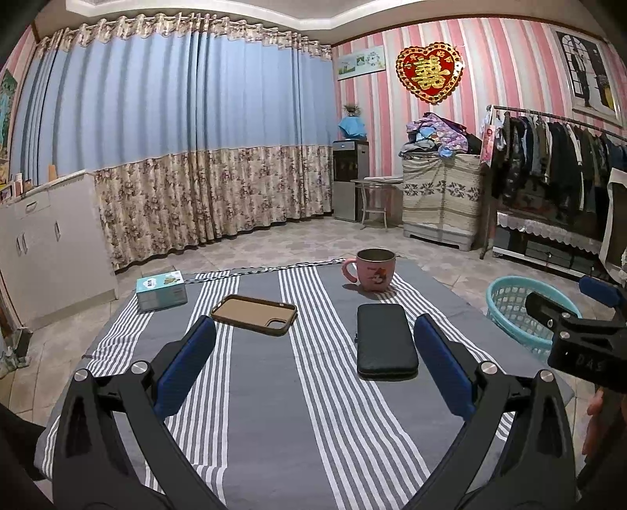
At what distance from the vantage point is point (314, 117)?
2809mm

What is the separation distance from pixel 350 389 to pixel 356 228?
2.534m

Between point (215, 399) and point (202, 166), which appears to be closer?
point (215, 399)

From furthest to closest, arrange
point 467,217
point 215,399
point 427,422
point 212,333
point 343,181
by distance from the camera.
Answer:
point 343,181
point 467,217
point 215,399
point 427,422
point 212,333

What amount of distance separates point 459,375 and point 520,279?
0.554 meters

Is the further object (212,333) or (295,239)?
(295,239)

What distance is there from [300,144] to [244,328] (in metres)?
2.806

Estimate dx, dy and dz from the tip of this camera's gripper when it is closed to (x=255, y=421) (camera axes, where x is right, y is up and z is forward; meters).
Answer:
(-0.062, -0.150, 0.076)

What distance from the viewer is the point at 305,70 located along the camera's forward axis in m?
2.529

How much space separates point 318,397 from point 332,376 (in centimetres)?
3.7

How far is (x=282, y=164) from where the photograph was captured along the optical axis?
8.944 ft

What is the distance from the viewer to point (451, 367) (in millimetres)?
69

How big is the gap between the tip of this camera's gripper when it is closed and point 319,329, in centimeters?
25.5

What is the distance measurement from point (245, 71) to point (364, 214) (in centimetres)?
219.5

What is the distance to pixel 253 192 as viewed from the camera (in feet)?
8.515

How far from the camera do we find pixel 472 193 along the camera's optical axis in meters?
1.727

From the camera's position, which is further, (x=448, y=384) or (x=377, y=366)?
(x=377, y=366)

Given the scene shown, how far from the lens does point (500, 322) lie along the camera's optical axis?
0.304 meters

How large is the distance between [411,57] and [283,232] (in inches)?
103.18

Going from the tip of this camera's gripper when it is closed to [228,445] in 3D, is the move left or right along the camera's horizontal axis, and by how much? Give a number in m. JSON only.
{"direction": "left", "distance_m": 0.085}

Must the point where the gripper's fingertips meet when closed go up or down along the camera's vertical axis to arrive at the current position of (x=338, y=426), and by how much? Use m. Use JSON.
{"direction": "down", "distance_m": 0.149}

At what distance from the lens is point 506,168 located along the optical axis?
1.461 m

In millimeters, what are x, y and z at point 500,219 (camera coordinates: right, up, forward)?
(1619, 257, 1627)

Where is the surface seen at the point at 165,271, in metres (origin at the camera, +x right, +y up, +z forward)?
(-1.227, -0.186, 1.737)

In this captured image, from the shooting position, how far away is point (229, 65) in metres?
1.926

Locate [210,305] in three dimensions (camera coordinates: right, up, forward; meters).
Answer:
(-0.201, -0.109, 0.433)

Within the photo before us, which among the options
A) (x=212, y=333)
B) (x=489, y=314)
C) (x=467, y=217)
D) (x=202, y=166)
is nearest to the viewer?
(x=212, y=333)
